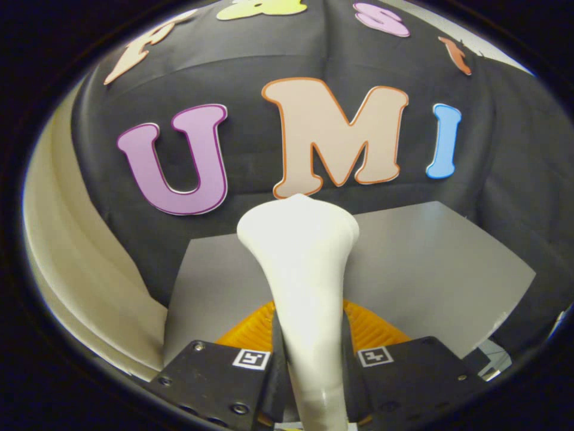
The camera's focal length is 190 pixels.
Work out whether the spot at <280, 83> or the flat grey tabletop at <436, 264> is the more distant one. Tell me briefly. The spot at <280, 83> is the more distant one.
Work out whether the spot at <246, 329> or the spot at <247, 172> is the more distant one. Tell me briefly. The spot at <247, 172> is the more distant one.
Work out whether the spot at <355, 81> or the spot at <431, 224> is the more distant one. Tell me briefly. The spot at <431, 224> is the more distant one.
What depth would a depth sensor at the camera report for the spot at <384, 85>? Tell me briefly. About 28.3 centimetres from the camera.
